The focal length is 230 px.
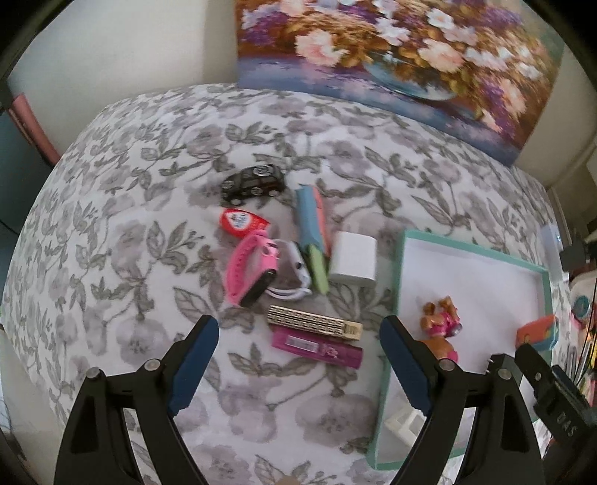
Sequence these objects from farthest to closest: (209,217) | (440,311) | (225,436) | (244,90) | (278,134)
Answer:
(244,90), (278,134), (209,217), (440,311), (225,436)

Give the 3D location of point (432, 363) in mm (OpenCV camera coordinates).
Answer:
(52, 41, 69)

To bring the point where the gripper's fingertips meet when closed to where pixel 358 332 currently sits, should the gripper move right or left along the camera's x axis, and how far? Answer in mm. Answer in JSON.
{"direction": "right", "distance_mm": 52}

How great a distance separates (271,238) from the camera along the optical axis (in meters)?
0.233

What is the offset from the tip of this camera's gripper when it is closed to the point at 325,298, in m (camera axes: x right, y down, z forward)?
(0.026, 0.004, 0.080)

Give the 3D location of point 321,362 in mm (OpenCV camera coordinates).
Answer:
(21, 95, 189)

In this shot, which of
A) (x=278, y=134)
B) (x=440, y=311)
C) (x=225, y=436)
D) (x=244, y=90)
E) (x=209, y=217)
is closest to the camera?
(x=225, y=436)

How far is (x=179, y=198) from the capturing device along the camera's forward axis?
249 mm

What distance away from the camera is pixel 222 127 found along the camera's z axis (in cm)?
30.2

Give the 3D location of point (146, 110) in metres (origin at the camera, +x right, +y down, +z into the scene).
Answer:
(-0.335, -0.322, 0.346)

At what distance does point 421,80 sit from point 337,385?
45.1 cm

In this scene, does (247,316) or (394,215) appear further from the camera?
(394,215)

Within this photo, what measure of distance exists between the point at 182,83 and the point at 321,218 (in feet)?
1.759

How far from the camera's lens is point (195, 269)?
0.717 ft

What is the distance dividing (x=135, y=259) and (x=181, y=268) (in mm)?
69

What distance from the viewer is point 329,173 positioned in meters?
0.264

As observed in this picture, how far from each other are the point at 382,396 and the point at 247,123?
387 mm

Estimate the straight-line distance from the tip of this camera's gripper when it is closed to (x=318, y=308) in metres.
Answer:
0.080

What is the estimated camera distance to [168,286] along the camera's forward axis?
21.1 cm

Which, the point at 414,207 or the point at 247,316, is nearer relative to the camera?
the point at 247,316

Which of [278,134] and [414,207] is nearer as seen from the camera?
[414,207]

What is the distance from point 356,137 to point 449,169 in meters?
0.155

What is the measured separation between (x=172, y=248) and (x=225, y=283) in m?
0.078

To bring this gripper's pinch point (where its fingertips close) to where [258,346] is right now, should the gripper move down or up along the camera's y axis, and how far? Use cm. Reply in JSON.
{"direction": "down", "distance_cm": 4.7}

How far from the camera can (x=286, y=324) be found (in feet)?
0.606

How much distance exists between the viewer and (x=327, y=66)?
287mm

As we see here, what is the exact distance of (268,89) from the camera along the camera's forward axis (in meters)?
0.346
